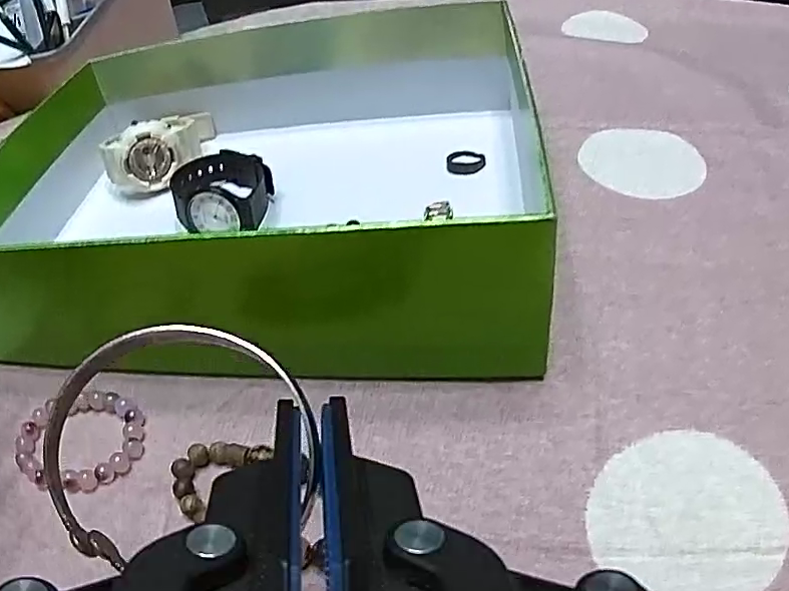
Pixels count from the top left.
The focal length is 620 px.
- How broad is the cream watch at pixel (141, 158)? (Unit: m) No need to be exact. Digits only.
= 0.04
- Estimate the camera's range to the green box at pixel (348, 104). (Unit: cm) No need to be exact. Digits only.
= 38
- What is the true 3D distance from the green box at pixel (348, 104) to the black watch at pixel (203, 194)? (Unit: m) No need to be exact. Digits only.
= 0.13
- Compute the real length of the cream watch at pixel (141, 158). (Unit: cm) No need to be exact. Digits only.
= 6
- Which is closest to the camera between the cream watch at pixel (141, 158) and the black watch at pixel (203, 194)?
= black watch
